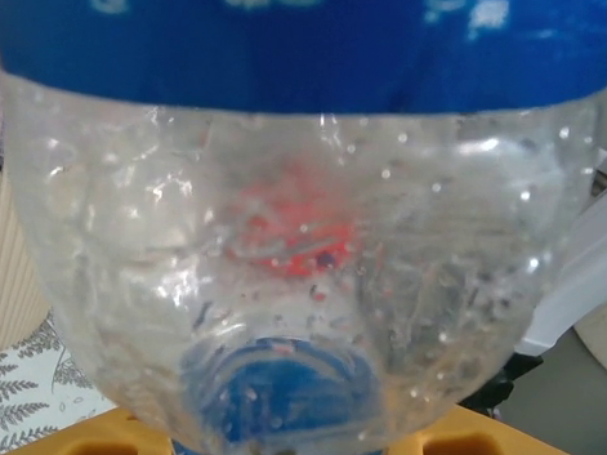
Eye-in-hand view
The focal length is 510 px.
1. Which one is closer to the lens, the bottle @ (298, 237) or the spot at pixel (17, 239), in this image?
bottle @ (298, 237)
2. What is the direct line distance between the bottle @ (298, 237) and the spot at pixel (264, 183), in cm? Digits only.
0.7
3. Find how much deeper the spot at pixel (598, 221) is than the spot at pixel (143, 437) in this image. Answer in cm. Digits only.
30.4
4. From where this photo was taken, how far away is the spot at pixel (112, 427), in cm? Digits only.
7.3
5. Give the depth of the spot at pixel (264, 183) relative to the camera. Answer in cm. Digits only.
5.3
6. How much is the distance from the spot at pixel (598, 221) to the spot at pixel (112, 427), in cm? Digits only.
38.5
